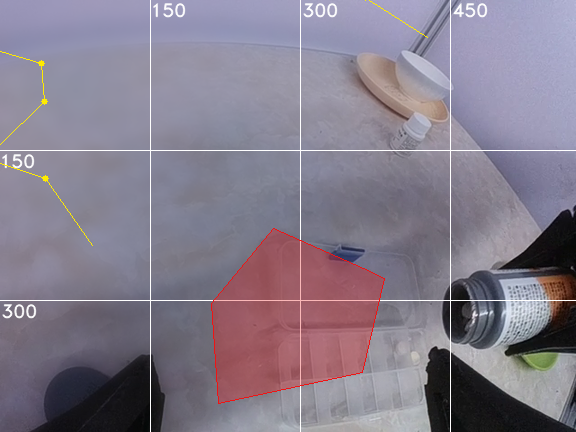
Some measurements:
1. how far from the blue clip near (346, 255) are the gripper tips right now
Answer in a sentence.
The blue clip near (346, 255) is 175 mm away.
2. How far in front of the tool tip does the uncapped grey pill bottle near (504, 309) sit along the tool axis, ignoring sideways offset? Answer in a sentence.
I'd say 47 mm.
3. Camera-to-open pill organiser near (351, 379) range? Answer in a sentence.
I'd say 212 mm.
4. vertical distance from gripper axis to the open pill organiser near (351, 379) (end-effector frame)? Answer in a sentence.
That's 115 mm down, gripper frame.
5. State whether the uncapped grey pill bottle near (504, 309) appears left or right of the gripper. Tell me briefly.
Should be right.
